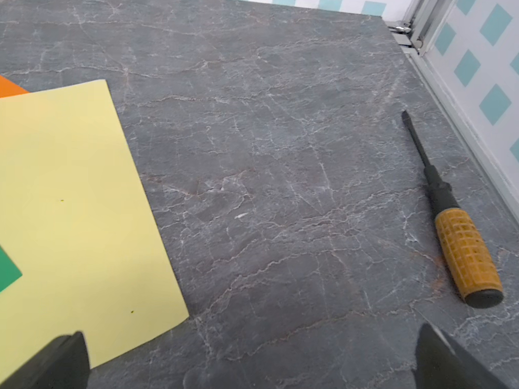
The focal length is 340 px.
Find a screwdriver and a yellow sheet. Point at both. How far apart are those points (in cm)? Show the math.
Screwdriver: at (462, 245), depth ≈ 21.1 cm
Yellow sheet: at (32, 155), depth ≈ 22.2 cm
Difference in the image plane ≈ 27.6 cm
Depth difference = 22.2 - 21.1 = 1.1 cm
Distance = sqrt(difference in the image plane^2 + depth difference^2) = sqrt(27.6^2 + 1.1^2) = 27.6 cm
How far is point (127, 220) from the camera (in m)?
0.203
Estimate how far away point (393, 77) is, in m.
0.351
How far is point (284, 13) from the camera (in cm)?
40.4
